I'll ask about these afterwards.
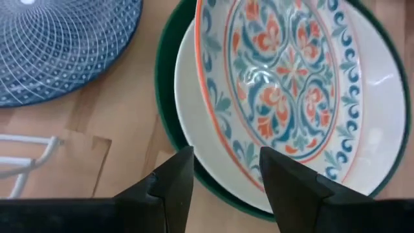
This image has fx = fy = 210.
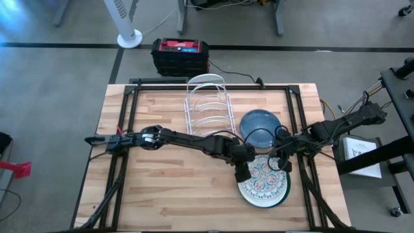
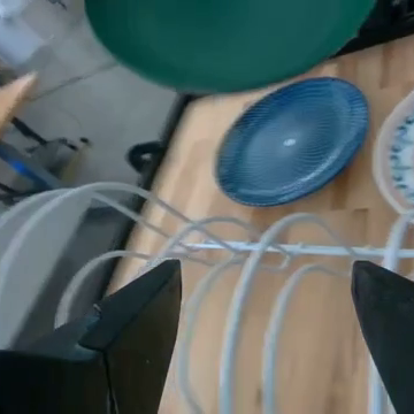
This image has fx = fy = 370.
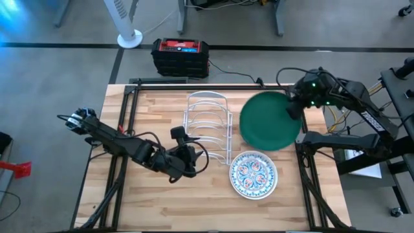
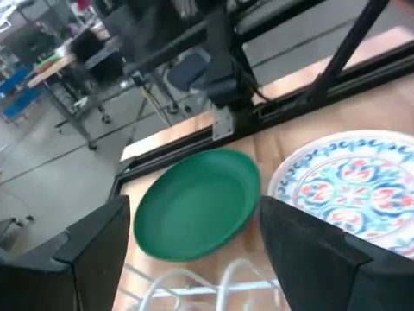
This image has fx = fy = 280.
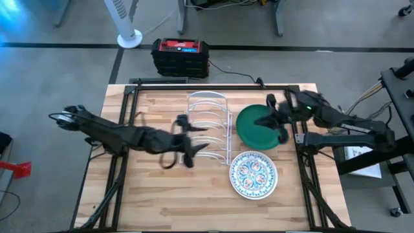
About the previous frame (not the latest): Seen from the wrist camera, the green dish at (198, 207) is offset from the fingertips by 0.044 m right.
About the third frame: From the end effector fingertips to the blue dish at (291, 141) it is 0.422 m.
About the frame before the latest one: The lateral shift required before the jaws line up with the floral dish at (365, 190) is 0.263 m right.
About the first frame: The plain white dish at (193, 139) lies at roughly 0.159 m from the camera.
